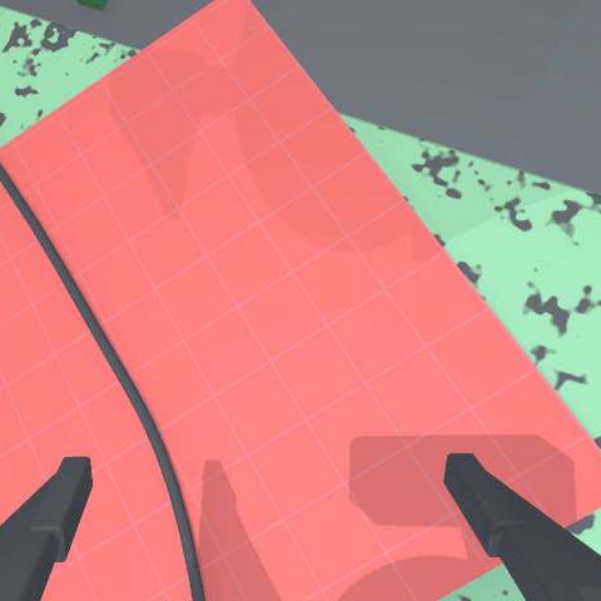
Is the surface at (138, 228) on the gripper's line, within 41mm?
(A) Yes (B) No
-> B
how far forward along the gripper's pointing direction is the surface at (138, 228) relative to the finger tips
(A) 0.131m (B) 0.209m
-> A
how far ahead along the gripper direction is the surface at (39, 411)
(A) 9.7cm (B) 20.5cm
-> A
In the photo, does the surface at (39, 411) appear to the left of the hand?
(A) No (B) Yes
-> B
